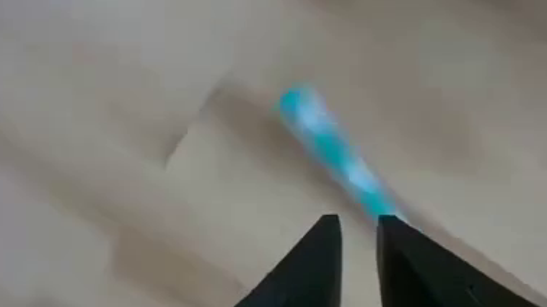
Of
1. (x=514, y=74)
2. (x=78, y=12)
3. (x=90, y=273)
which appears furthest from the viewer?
(x=90, y=273)

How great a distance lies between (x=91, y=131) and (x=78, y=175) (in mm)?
21

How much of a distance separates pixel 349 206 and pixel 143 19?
113mm

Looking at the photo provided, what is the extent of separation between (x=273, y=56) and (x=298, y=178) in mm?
50

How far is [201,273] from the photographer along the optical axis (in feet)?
0.70

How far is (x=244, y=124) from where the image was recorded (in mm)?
195

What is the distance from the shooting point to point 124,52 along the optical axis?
7.77 inches

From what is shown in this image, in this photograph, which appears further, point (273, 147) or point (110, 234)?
point (110, 234)

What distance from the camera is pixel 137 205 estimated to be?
0.21 m

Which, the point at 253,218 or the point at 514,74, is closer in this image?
the point at 514,74

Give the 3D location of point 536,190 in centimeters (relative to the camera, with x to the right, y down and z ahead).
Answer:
(10.8, 1.5, 18.1)

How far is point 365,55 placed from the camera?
0.597 feet

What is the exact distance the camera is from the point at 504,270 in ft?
0.62

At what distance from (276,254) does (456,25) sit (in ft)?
0.39

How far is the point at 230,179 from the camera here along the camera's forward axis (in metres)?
0.20

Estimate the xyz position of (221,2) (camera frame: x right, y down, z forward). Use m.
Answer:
(-0.020, -0.059, 0.187)

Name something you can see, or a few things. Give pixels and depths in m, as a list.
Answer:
- teal handle [368, 198]: 0.193 m
- teal-handled spoon [329, 152]: 0.191 m

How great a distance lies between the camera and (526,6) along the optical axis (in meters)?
0.17
